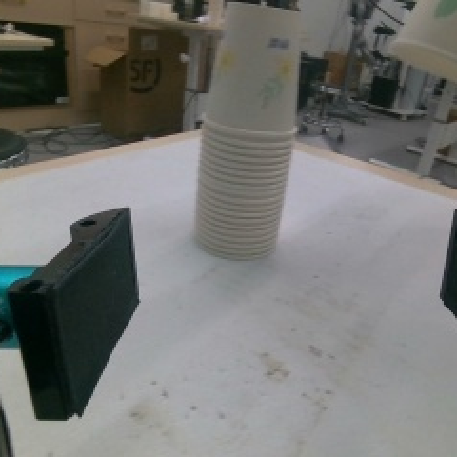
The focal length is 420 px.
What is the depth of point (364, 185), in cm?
53.7
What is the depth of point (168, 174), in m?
0.474
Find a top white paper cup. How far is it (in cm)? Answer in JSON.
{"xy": [254, 77], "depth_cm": 27.3}
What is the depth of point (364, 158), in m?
2.907
